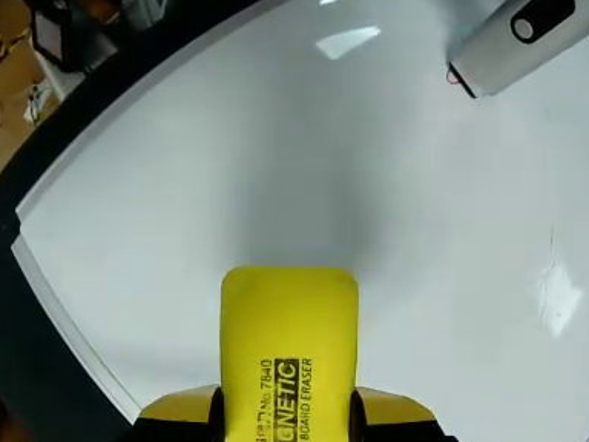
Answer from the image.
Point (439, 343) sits 199 millimeters from the camera.
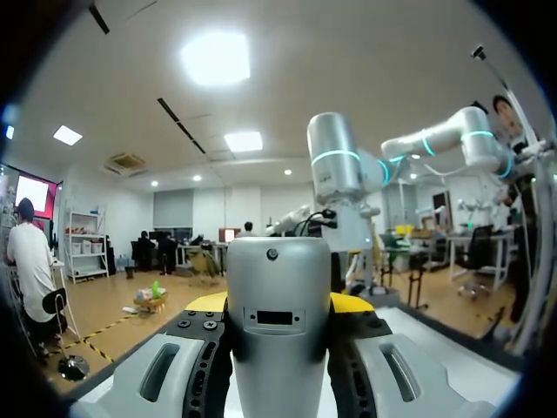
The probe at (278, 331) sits 67 millimeters from the camera.
